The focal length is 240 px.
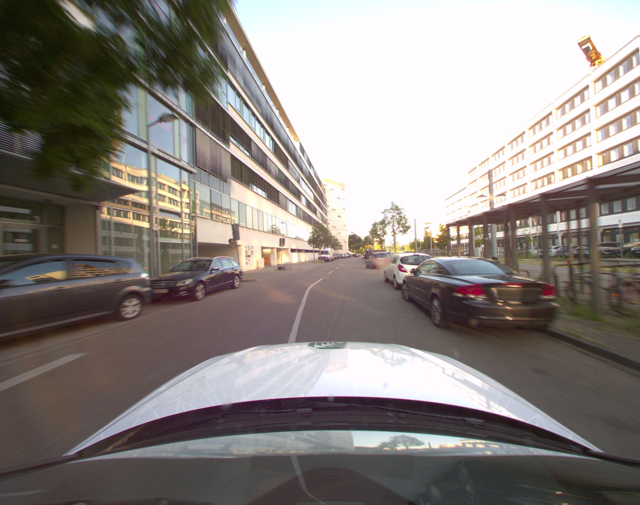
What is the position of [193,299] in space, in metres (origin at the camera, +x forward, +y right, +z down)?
(7.91, -4.34, 1.57)

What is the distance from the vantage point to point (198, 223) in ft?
52.3

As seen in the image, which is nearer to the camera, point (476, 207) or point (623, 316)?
point (623, 316)

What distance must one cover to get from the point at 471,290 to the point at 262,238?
24255 millimetres

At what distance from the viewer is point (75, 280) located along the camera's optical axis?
15.7 ft

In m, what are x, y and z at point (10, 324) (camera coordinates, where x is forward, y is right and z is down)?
(3.87, -5.07, 1.17)

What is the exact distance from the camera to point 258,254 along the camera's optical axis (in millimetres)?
25303

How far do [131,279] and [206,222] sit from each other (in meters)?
11.8

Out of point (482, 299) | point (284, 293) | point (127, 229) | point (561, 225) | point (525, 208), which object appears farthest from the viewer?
point (561, 225)

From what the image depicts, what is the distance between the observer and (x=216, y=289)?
9184 millimetres

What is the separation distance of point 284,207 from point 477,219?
27433mm

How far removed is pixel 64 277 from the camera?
471cm

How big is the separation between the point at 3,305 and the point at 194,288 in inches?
165

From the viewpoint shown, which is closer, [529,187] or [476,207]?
[529,187]

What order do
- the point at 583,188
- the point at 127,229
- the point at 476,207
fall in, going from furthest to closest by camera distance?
the point at 476,207, the point at 127,229, the point at 583,188

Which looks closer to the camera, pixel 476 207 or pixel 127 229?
pixel 127 229

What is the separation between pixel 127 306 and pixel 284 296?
446 centimetres

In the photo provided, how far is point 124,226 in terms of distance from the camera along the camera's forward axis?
12.1m

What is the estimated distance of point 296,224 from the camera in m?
41.1

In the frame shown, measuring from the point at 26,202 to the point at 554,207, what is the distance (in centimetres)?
1801

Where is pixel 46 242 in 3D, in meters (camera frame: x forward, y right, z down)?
(9.18, -10.67, -0.35)

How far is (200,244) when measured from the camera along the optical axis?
17.9 meters

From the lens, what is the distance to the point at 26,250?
1019cm
